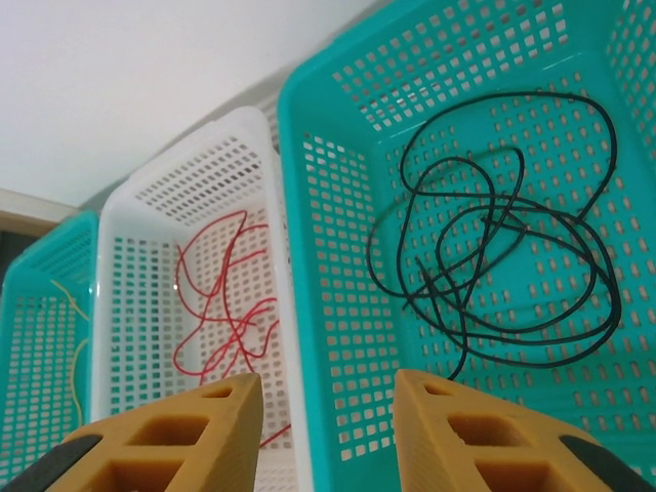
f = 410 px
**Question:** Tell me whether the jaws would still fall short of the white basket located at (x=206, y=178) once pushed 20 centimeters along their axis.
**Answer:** yep

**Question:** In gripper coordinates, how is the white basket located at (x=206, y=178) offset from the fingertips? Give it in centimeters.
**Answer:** left 13.5, down 6.3, forward 35.6

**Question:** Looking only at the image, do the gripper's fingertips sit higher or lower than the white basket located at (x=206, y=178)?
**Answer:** lower

